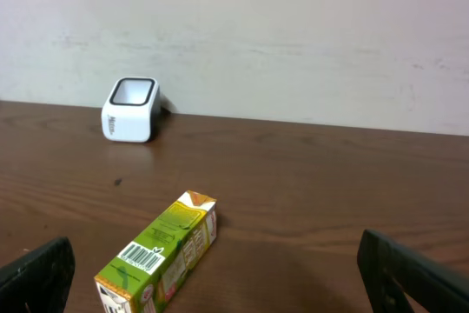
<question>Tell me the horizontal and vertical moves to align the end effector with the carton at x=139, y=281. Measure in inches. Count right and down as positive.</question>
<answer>(-2.1, 3.9)</answer>
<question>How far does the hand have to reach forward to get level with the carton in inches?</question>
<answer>3.1</answer>
